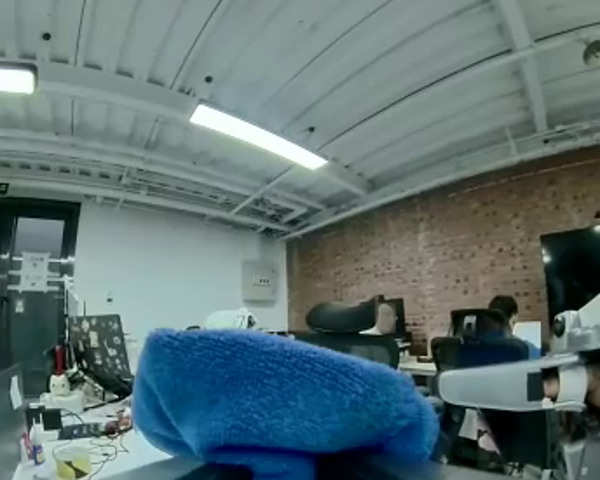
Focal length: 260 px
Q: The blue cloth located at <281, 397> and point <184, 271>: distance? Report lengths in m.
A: About 3.75m
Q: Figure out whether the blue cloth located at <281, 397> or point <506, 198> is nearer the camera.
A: The blue cloth located at <281, 397>
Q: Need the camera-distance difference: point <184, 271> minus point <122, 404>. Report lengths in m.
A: About 2.60m
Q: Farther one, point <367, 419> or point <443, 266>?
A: Point <443, 266>
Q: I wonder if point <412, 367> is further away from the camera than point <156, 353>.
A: Yes
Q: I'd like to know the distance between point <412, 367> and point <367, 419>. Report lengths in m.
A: About 2.28m
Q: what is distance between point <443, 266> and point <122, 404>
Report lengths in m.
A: About 2.95m
